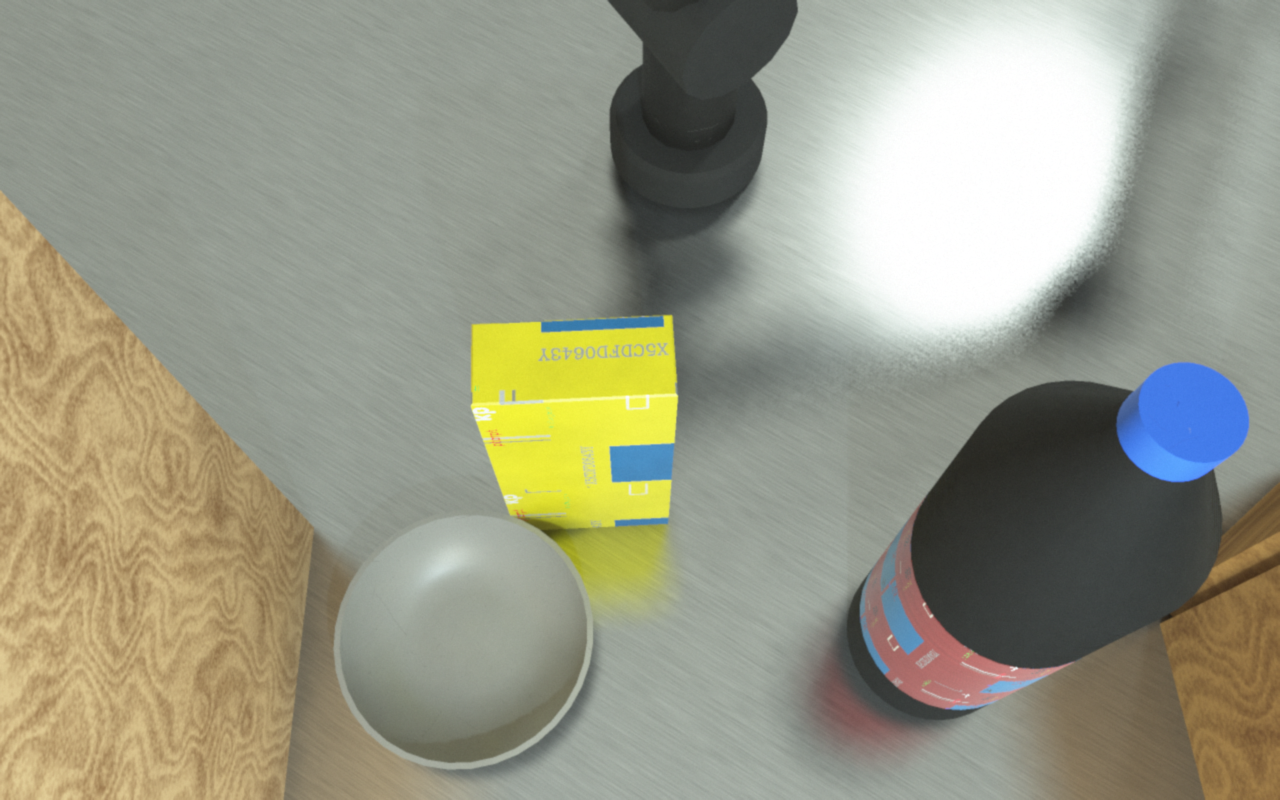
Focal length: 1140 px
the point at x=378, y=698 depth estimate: 574 millimetres
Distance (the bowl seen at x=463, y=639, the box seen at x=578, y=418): 181 millimetres
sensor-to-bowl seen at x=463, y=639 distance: 597 millimetres
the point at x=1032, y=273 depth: 686 millimetres
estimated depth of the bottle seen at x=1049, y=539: 358 millimetres
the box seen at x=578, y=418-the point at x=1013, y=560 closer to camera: the point at x=1013, y=560
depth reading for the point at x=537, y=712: 572 millimetres
